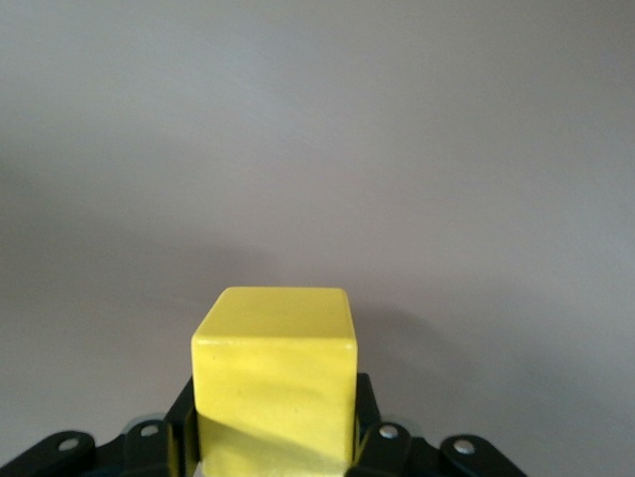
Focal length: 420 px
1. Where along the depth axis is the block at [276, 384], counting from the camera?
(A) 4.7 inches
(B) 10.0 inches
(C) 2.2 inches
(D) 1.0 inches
(A)
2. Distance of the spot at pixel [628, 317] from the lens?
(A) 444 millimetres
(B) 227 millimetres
(B)
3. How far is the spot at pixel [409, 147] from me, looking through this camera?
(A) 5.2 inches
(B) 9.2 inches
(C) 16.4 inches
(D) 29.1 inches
(B)
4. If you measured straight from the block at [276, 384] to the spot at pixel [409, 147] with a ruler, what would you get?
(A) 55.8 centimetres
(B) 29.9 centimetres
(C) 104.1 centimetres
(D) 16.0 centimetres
(D)
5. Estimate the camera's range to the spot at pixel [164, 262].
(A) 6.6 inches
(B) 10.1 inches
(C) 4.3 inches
(B)
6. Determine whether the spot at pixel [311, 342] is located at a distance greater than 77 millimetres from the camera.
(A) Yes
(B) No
(A)
